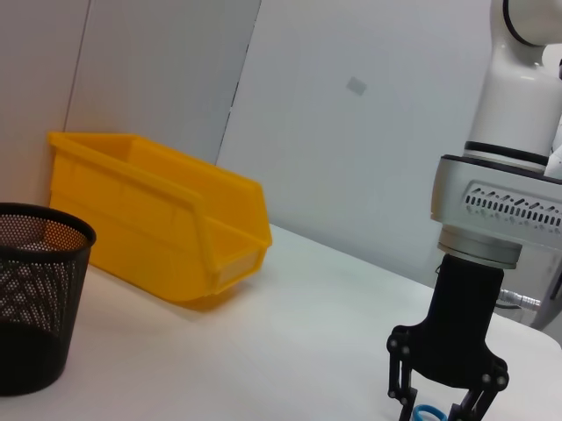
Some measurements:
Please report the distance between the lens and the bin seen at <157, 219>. Close to 51.1 centimeters.
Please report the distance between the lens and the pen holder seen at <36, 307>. Close to 33.8 centimeters.
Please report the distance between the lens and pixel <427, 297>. Close to 78.3 centimeters.
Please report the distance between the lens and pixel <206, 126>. Close to 86.7 centimeters.
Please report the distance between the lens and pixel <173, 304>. Close to 53.0 centimeters.
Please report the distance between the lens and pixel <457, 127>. Close to 81.5 centimeters.
